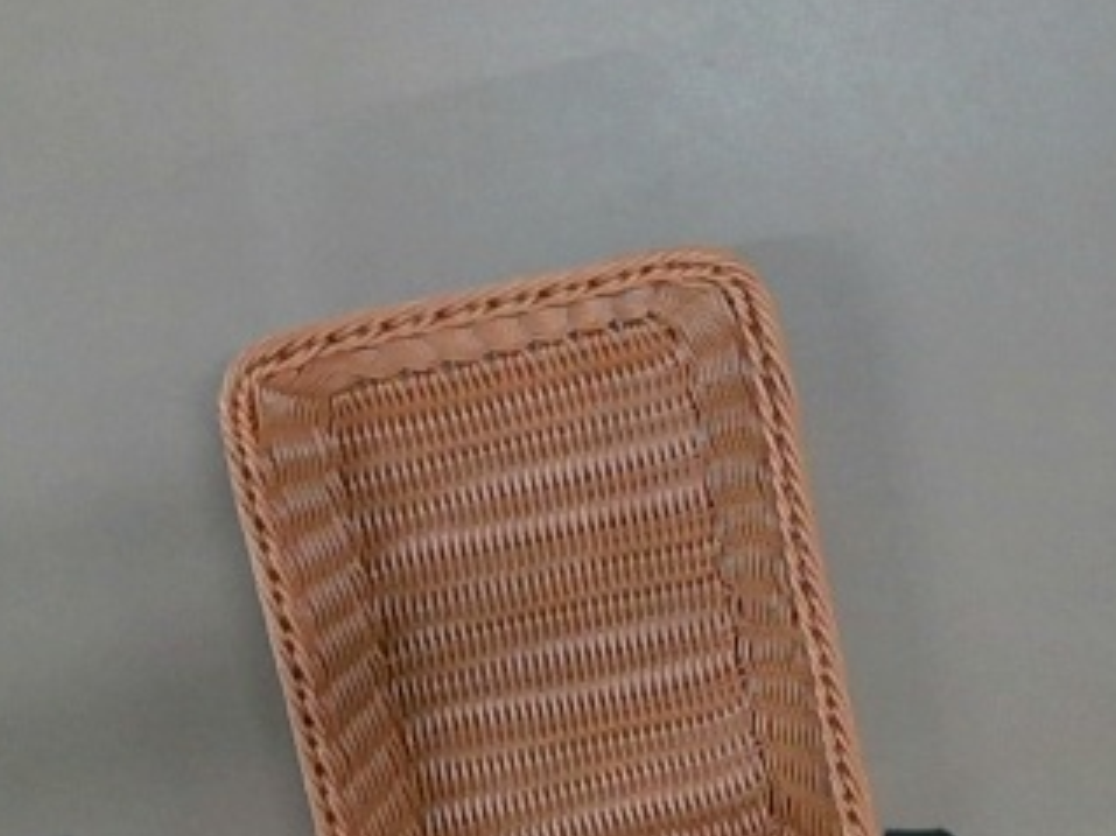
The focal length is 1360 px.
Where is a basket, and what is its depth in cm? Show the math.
Location: (523, 498)
Edges: (292, 707), (827, 600)
Size in the image = √((827 - 292)² + (707 - 600)²) = 546 px
Real size ≈ 24.4 cm
Depth = focal length · real size / size in the image = 1360 · 24.4 / 546 = 60.8 cm
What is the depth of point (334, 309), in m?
0.64
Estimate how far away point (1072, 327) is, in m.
0.64
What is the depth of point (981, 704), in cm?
66.3
